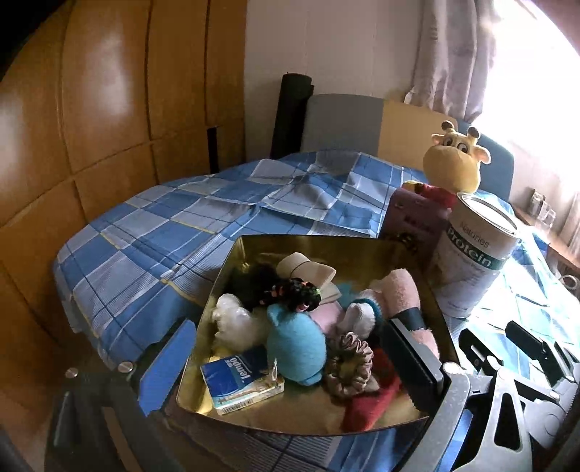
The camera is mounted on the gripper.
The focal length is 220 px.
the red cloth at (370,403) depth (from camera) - 17 cm
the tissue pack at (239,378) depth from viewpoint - 19 cm
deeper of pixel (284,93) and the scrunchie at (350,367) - pixel (284,93)
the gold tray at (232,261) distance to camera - 33 cm
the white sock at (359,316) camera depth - 22 cm
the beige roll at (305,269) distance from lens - 29 cm
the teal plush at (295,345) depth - 19 cm
